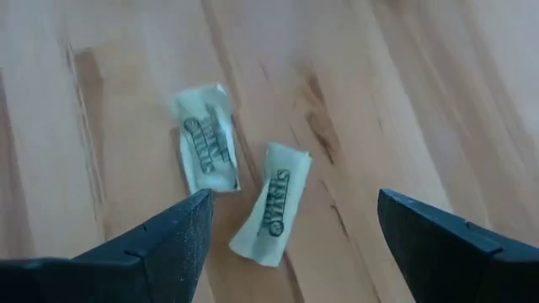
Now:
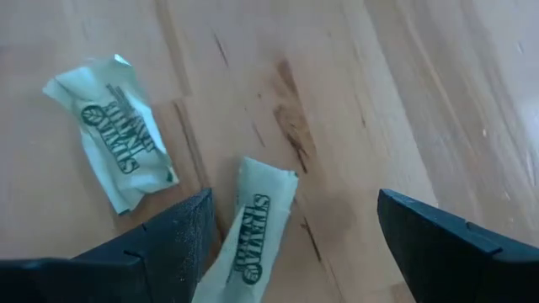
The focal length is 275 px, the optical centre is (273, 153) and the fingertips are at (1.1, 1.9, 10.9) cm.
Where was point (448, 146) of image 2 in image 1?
[453, 143]
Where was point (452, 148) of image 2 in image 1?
[457, 144]
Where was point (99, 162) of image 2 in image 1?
[189, 162]
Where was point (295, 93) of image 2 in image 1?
[322, 102]
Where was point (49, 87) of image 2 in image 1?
[170, 102]
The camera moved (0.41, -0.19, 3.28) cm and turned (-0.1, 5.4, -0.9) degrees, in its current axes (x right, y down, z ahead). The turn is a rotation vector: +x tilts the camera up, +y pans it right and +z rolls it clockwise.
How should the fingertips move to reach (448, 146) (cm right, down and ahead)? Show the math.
Same point in image 1: (453, 143)
Lens distortion: small
Without the rotation = (453, 143) rotated by (0.1, -5.4, 0.9) degrees = (418, 146)
Parallax in x = 418 − 448 = -30 px
Pixels from centre = 418 − 273 = 145 px
Depth = (focal length × move right − pixels from centre × move ahead) / parallax = (275 × 0.41 − 145 × 3.28) / (-30) = (112.75 − 475.6) / (-30) = -362.85 / (-30) = 12.1 cm
Right of the camera = (x − centre x) × depth / focal length = (448 − 273) × 12.1 / 275 = 7.7 cm
Down from the camera = (y − centre y) × depth / focal length = (146 − 153) × 12.1 / 275 = -0.3 cm
Offset = (right, down, depth) − fingertips = (7.7, -0.3, 12.1) − (1.1, 1.9, 10.9) = (6.6, -2.2, 1.2) cm
Between the fingers? no
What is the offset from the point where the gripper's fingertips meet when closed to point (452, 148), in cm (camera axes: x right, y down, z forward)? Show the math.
Same point in image 1: (457, 144)
Lens distortion: small
Without the rotation = (457, 144) rotated by (0.1, -5.4, 0.9) degrees = (422, 147)
Parallax in x = 422 − 452 = -30 px
Pixels from centre = 422 − 273 = 149 px
Depth = (focal length × move right − pixels from centre × move ahead) / parallax = (275 × 0.41 − 149 × 3.28) / (-30) = (112.75 − 488.72) / (-30) = -375.97 / (-30) = 12.5 cm
Right of the camera = (x − centre x) × depth / focal length = (452 − 273) × 12.5 / 275 = 8.1 cm
Down from the camera = (y − centre y) × depth / focal length = (148 − 153) × 12.5 / 275 = -0.2 cm
Offset = (right, down, depth) − fingertips = (8.1, -0.2, 12.5) − (1.1, 1.9, 10.9) = (7.0, -2.1, 1.6) cm
Between the fingers? no
